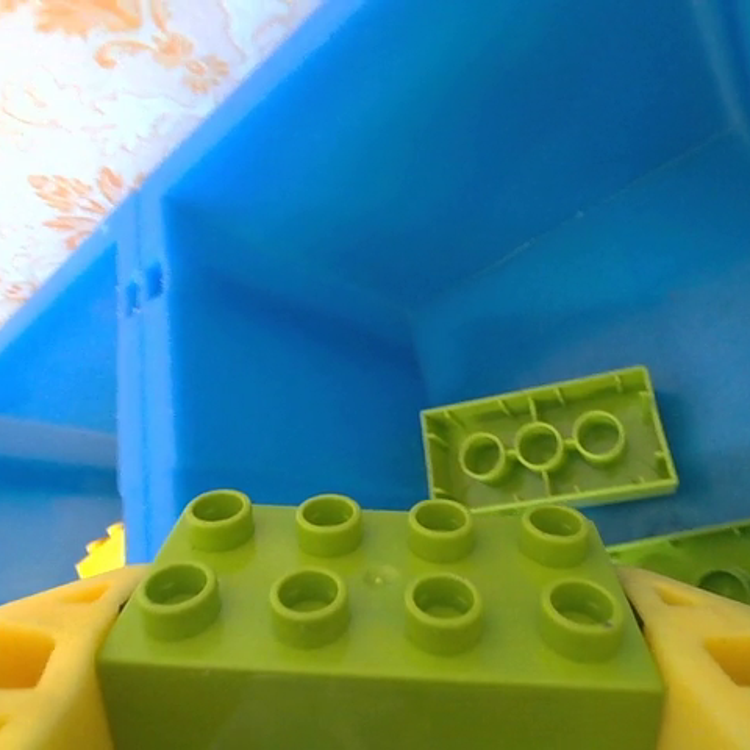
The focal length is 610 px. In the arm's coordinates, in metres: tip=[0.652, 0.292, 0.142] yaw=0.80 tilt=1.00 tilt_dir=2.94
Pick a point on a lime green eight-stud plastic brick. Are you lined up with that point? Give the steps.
Lime green eight-stud plastic brick: at (380, 602)
Where the gripper would land if it went straight down: (388, 599)
Gap right in the image ≈ 0.013 m
Gap up in the image ≈ 0.000 m
Image right, in the arm's axes = (cos(yaw), sin(yaw)) = (cos(0.80), sin(0.80)) = (0.697, 0.717)
Image up, in the arm's axes = (-sin(yaw), cos(yaw)) = (-0.717, 0.697)
Move = gap right × image right + gap up × image up = 0.013 × (0.697, 0.717) + 0.000 × (-0.717, 0.697) = (0.009, 0.009) m
Target = tip + move = (0.652, 0.292) + (0.009, 0.009) = (0.661, 0.301) m
Distance to move = √(0.009² + 0.009²) = 0.013 m
Lined up (within 0.02 m)? 0.013 < 0.02, so yes
